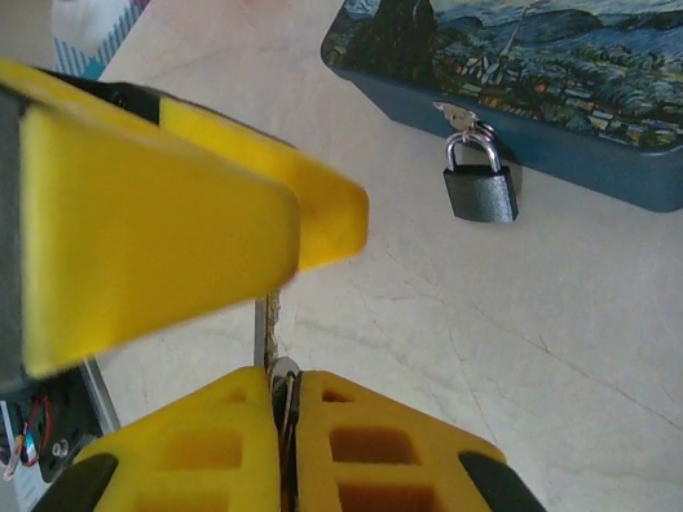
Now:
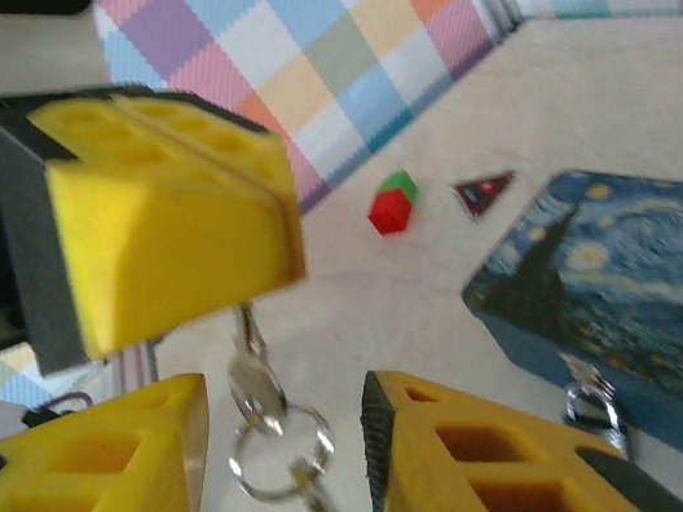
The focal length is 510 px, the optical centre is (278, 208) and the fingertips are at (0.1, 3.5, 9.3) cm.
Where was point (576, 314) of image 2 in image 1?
[450, 50]
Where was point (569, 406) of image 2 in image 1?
[450, 158]
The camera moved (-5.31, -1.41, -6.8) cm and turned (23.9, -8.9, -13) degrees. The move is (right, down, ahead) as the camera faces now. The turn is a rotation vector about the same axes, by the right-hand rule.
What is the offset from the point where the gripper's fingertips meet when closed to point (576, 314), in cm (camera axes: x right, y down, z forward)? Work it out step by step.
Same point in image 1: (450, 50)
Lens distortion: small, but the shift is too small to rely on once the turn is undone
Depth by eye ≈ 28.0 cm
Right of the camera ≈ 16.5 cm
Down from the camera ≈ 5.9 cm
Offset = (right, down, depth) − fingertips = (16.5, 5.9, 28.0) − (0.1, 3.5, 9.3) = (16.4, 2.4, 18.7) cm
Between the fingers? no
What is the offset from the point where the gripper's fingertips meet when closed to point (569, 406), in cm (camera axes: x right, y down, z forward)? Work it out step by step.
Same point in image 1: (450, 158)
Lens distortion: small, but the shift is too small to rely on once the turn is undone
Depth by eye ≈ 29.0 cm
Right of the camera ≈ 16.8 cm
Down from the camera ≈ 11.4 cm
Offset = (right, down, depth) − fingertips = (16.8, 11.4, 29.0) − (0.1, 3.5, 9.3) = (16.7, 7.9, 19.7) cm
Between the fingers? no
